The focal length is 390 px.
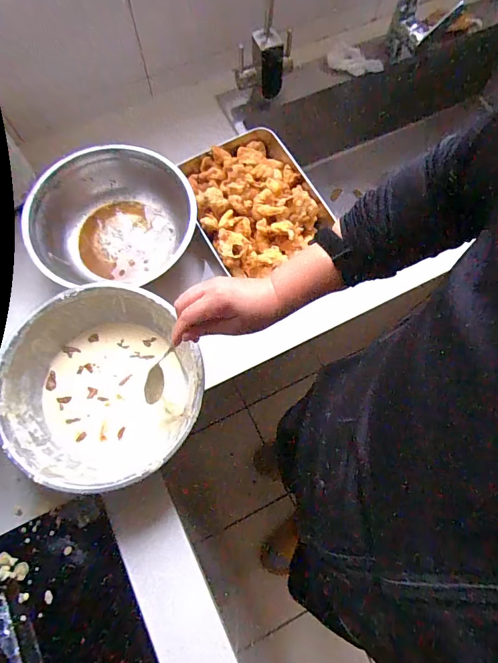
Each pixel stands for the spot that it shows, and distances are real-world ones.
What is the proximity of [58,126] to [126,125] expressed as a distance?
12.4 centimetres

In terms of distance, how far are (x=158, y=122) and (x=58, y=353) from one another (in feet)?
1.67

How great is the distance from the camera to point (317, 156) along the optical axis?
90.4 cm

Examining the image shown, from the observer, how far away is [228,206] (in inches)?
23.11

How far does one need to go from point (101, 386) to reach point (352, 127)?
0.75 m

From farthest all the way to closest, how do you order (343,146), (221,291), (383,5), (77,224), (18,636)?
1. (343,146)
2. (383,5)
3. (77,224)
4. (18,636)
5. (221,291)

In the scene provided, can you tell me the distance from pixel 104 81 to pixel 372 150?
1.962 ft

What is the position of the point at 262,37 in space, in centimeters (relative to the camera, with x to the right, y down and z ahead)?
(2.1, -45.3, 59.4)

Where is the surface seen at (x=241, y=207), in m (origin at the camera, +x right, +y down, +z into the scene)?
(-0.011, -0.189, 0.587)

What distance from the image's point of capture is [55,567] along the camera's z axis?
1.584 ft

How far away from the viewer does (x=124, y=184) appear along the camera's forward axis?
619 mm

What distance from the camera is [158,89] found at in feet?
2.33

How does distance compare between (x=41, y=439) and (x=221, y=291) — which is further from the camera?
(x=41, y=439)

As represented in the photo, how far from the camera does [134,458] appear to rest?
50.7 cm

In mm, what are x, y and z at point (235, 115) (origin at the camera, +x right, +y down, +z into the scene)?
(-25, -408, 727)

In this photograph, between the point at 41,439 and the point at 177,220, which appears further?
the point at 177,220

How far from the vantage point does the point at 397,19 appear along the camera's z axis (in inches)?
26.82

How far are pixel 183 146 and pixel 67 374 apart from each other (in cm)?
54.7

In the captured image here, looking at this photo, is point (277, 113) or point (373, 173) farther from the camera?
point (373, 173)

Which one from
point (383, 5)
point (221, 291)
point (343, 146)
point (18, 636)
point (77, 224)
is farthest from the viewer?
point (343, 146)

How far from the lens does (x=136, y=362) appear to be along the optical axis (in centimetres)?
55.2

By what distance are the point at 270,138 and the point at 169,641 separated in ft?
2.39

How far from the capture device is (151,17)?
23.88 inches
